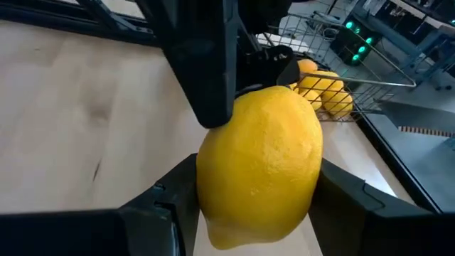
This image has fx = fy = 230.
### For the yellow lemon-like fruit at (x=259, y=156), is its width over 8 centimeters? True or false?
False.

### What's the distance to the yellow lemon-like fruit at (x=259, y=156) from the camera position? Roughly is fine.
8 centimeters, roughly.

